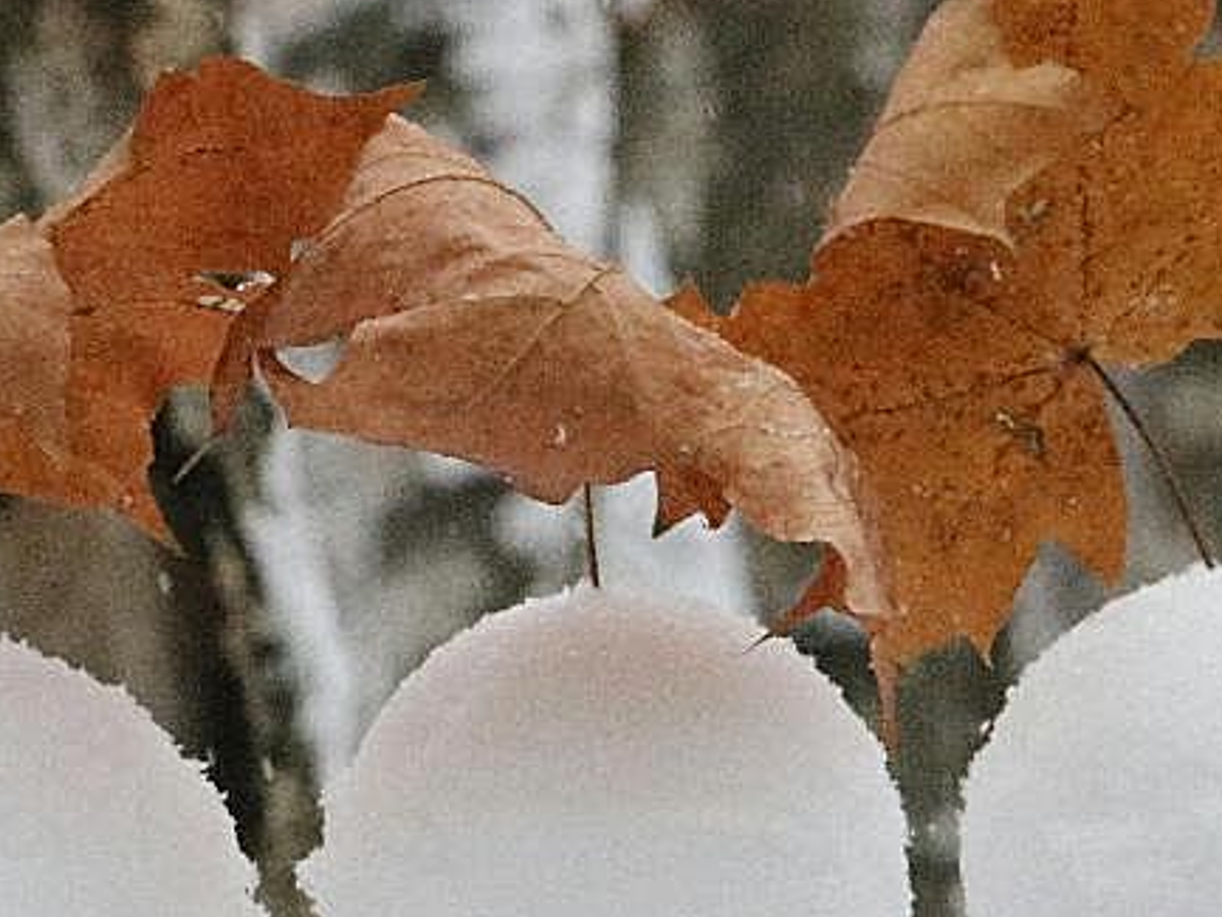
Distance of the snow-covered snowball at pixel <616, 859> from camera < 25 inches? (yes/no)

yes

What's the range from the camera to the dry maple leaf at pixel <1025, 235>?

52 centimeters, roughly.

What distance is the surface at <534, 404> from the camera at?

Around 47 centimeters.

